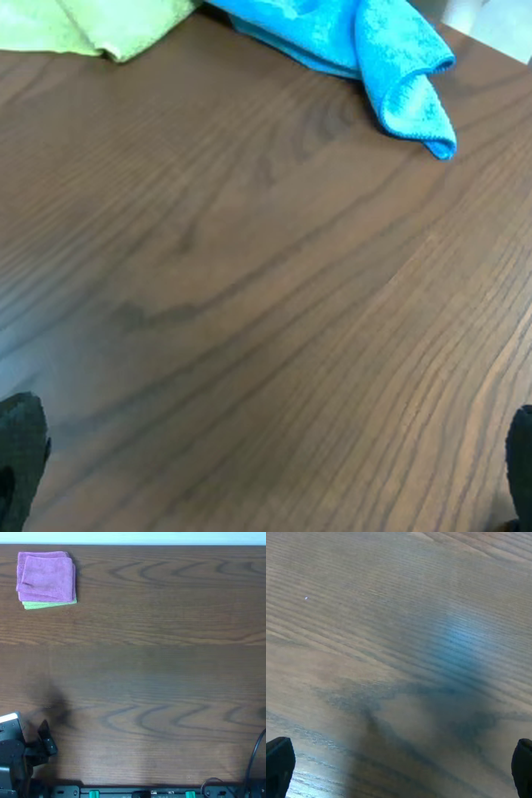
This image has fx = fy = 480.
How much left-right adjustment before the fingers are lined up with the bright blue cloth seen at (356, 36)?
A) 60mm to the left B) 60mm to the right
Answer:
B
Quick check: fingertips to the bright blue cloth seen at (356, 36), along the approach axis, how far?
A) 152mm B) 103mm C) 225mm D) 333mm
Answer:
D
Report the bright blue cloth seen at (356, 36)'s offset above or below the gripper's aim line in the tool frame.
A) 78mm up B) 78mm down
Answer:
A
